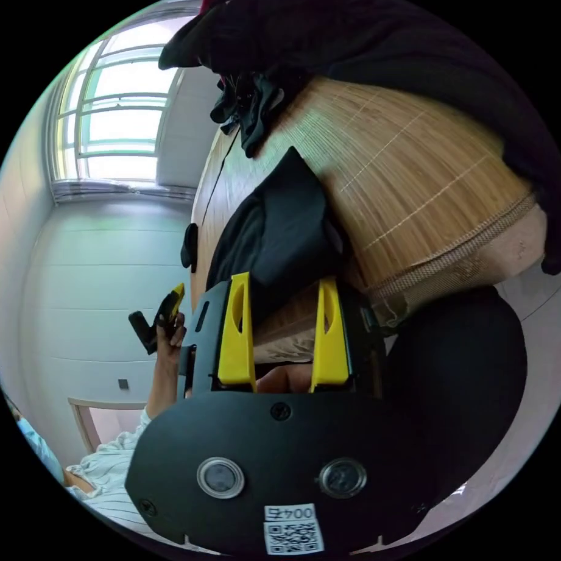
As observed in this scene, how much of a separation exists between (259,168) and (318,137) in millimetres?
224

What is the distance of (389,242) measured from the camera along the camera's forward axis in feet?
0.45

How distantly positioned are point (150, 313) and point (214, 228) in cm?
172.7

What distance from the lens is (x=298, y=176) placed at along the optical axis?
0.713 ft

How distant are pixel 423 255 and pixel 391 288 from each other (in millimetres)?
44

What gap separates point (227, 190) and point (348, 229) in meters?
0.62

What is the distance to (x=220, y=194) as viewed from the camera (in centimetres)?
72.6

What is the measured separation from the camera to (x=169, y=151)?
1.71m

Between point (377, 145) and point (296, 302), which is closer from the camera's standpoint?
point (377, 145)

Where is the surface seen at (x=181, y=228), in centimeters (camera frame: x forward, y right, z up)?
(238.6, -160.0, 84.0)

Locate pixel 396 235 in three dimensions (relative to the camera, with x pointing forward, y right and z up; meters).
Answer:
(0.129, 0.106, 0.041)

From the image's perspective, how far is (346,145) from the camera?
0.17 m

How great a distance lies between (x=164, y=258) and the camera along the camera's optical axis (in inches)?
81.85

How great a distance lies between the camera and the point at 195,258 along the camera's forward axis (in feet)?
4.31

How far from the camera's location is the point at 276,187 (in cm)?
25.1

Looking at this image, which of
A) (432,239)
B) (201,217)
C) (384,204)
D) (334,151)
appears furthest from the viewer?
(201,217)

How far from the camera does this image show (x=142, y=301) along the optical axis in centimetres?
172.3

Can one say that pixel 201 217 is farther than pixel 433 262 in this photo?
Yes

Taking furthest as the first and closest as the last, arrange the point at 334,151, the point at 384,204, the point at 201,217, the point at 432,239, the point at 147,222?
1. the point at 147,222
2. the point at 201,217
3. the point at 334,151
4. the point at 384,204
5. the point at 432,239

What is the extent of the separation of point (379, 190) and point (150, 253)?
106.94 inches

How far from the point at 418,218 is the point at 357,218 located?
0.07 meters

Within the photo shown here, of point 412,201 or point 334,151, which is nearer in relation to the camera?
point 412,201

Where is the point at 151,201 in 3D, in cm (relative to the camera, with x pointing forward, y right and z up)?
(223.2, -222.3, 134.1)
